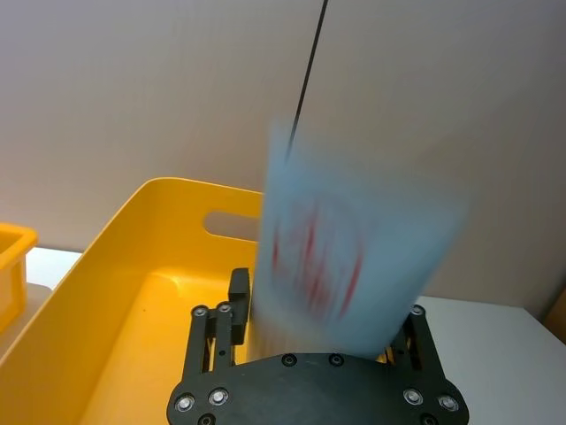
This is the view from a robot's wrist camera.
- camera-to-point (x=271, y=392) distance: 109 millimeters
- larger camera distance point (x=204, y=355) or point (x=172, y=147): Point (x=172, y=147)
- nearest pick (point (x=392, y=317), point (x=83, y=50)): Point (x=392, y=317)
- measured depth of point (x=338, y=187): 110 millimeters
- point (x=172, y=147) ↔ point (x=204, y=355) distance: 282 millimeters
- point (x=525, y=383) depth (from camera): 388 millimeters
